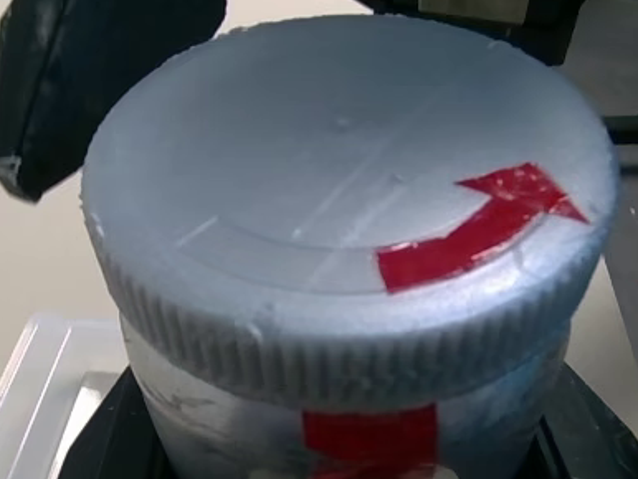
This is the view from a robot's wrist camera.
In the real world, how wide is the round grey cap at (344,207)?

Around 5.2 cm

